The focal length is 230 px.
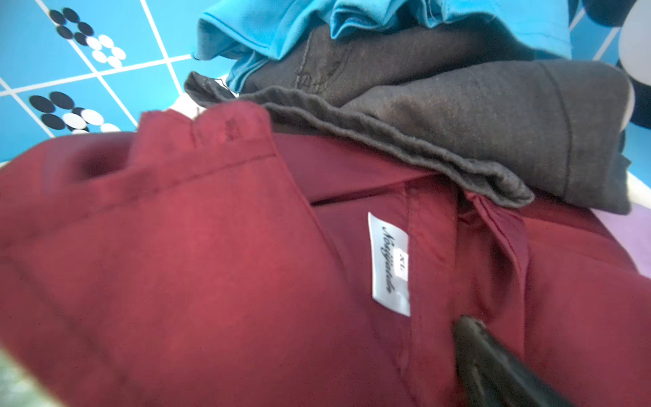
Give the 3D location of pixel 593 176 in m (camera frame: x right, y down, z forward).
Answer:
(0.120, -0.010, 0.108)

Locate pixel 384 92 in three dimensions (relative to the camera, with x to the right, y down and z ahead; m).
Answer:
(0.025, -0.058, 0.133)

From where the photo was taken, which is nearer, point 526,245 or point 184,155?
point 184,155

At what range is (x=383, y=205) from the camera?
0.354 ft

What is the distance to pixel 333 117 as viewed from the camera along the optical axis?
0.396 feet

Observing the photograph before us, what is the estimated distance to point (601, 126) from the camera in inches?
4.13

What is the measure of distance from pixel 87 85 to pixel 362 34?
1.409 ft

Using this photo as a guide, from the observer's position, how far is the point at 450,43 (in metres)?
0.147

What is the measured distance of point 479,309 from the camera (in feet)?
0.328

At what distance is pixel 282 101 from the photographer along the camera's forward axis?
0.428 feet

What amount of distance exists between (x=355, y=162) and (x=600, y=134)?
0.114 meters

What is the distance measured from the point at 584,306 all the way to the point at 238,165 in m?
0.137

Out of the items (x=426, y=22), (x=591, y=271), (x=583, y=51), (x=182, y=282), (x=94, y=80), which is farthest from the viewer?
(x=94, y=80)

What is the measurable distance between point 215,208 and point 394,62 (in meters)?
0.143

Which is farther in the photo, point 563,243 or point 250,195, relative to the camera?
point 563,243

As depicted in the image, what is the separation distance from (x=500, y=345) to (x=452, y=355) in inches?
0.93

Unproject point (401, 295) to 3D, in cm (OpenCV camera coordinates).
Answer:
(2.5, 3.7, 9.3)

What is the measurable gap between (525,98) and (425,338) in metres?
0.119

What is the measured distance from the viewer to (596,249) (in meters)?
0.103

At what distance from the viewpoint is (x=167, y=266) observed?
0.179ft

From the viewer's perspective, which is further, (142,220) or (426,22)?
(426,22)

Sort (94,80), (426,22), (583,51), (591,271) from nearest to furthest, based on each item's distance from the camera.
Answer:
1. (591,271)
2. (426,22)
3. (583,51)
4. (94,80)

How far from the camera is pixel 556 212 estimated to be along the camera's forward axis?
0.397ft
